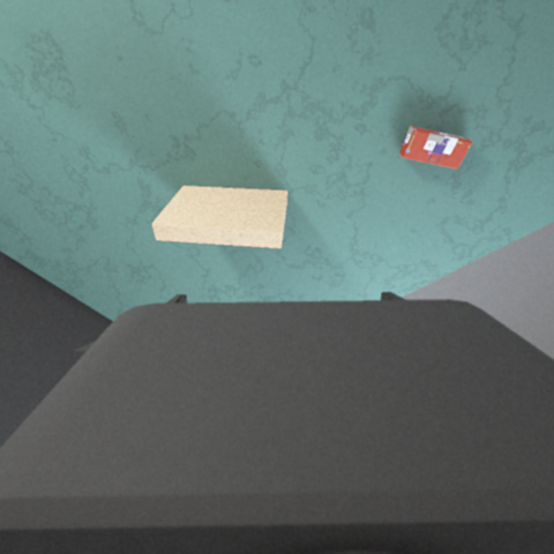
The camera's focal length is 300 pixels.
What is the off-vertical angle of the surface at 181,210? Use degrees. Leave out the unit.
0
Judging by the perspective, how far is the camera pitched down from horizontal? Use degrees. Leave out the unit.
51
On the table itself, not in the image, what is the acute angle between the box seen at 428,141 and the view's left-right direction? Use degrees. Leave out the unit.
11
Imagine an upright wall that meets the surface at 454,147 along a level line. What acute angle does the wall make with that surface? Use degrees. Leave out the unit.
90
